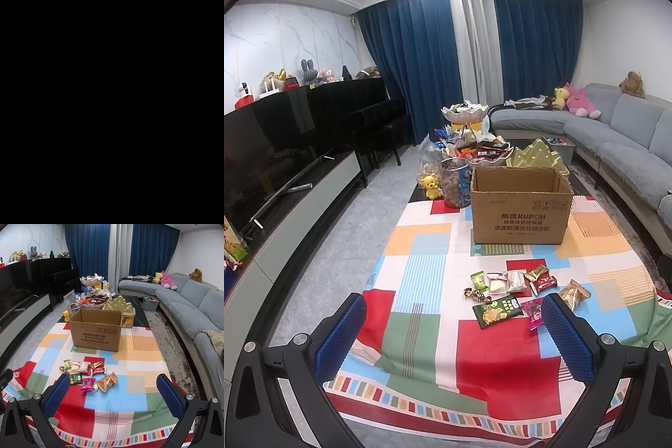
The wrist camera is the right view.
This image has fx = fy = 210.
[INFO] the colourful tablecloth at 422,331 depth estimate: 36.7 cm
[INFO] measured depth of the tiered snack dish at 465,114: 71.4 cm
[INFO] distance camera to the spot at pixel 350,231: 138.4 cm
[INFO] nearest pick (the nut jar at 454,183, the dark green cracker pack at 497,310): the dark green cracker pack
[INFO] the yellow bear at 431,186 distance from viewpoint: 71.7 cm
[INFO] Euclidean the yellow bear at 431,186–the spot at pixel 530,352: 58.0 cm
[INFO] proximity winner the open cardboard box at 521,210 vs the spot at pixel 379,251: the open cardboard box at 521,210
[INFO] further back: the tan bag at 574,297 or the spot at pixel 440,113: the spot at pixel 440,113
